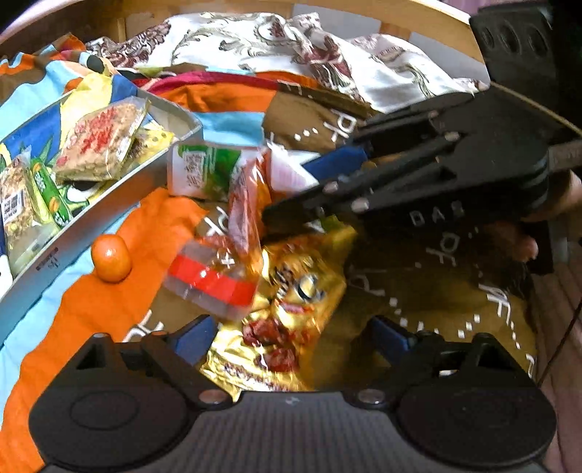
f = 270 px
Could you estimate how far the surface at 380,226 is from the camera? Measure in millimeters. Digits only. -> 96
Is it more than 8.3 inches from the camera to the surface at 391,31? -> Yes.
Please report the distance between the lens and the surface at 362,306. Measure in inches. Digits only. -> 6.4
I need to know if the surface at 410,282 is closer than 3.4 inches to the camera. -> No.
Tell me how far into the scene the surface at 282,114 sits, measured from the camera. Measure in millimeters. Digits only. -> 215
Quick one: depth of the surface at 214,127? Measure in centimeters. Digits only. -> 25.0
